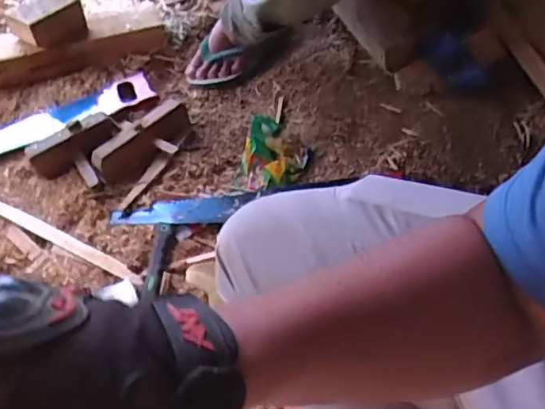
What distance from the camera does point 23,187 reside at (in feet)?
3.05

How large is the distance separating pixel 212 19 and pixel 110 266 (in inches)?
24.25

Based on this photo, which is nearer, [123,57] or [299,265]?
[299,265]

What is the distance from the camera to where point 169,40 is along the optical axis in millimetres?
1156

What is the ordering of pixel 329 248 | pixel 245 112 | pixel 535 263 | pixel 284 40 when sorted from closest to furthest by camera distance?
1. pixel 535 263
2. pixel 329 248
3. pixel 245 112
4. pixel 284 40

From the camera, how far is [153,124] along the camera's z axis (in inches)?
37.89

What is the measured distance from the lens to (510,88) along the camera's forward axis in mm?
989

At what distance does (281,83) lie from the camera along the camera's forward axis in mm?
1069

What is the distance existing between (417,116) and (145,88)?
512 millimetres

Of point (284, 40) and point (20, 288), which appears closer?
point (20, 288)

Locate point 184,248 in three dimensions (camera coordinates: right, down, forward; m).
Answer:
(-0.134, 0.067, 0.850)

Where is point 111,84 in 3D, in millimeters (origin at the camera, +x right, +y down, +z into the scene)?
(-310, -231, 1069)

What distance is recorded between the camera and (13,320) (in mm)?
215

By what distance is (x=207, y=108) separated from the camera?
104.8 centimetres

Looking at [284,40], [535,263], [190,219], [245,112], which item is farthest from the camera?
[284,40]

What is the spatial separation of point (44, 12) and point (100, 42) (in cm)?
11.6

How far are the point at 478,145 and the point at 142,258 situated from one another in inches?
22.74

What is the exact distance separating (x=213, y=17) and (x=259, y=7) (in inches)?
14.79

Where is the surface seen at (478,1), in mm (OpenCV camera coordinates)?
(379, -374, 1062)

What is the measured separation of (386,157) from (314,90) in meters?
0.19

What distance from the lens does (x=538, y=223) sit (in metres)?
0.33

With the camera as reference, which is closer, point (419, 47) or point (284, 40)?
point (419, 47)

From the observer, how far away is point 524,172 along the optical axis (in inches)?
14.24
